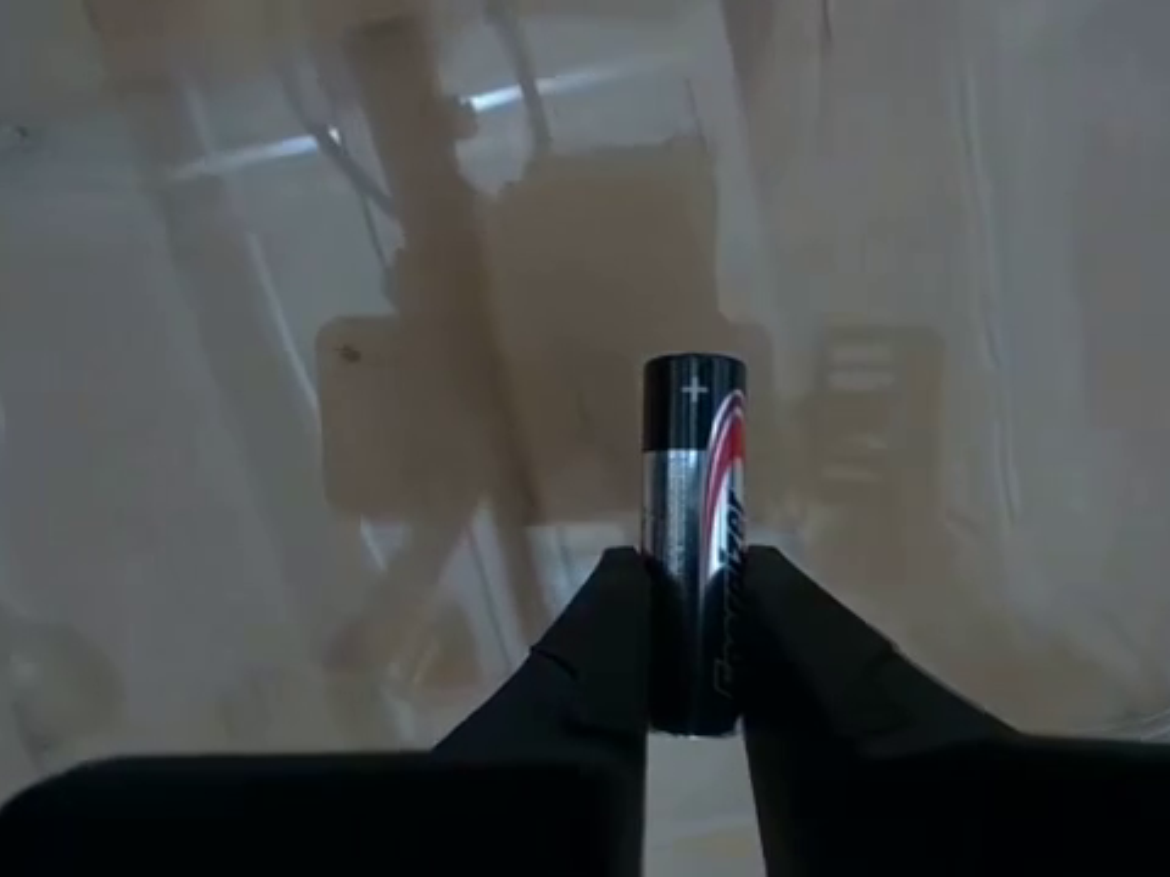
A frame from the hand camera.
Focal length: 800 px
Operator: Set the gripper width for the black-and-silver battery at (695, 381): how wide is it?
Robot: around 1.2 cm
Operator: Please, the length of the black-and-silver battery at (695, 381)?
Robot: around 4.4 cm
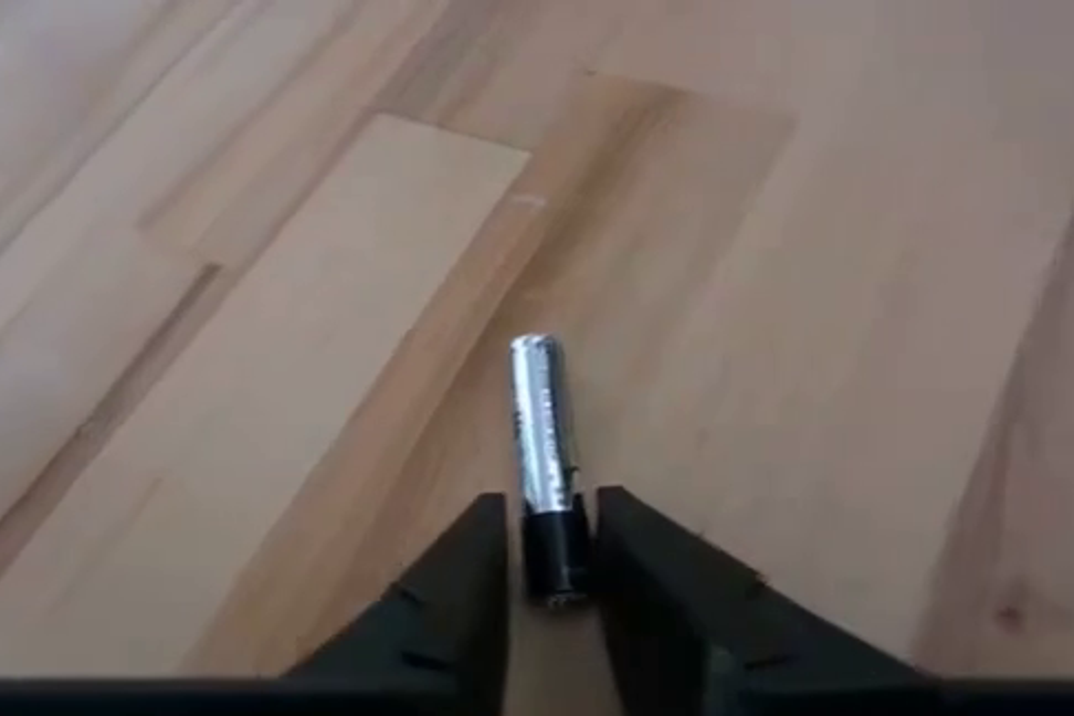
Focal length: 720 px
Operator: Please, the length of the silvery-grey battery at (553, 509)?
Robot: around 4.6 cm
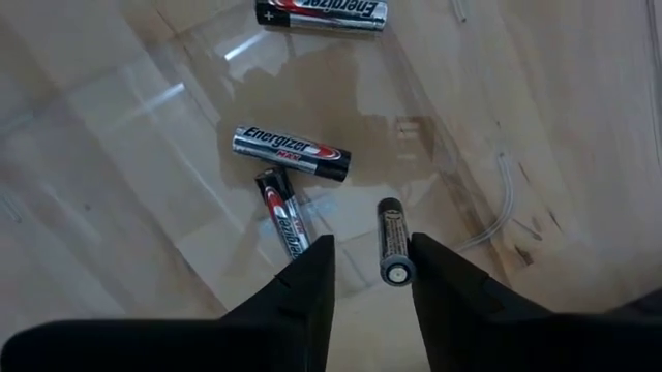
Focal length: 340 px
Operator: Please, the length of the small battery at (295, 153)?
Robot: around 4.8 cm
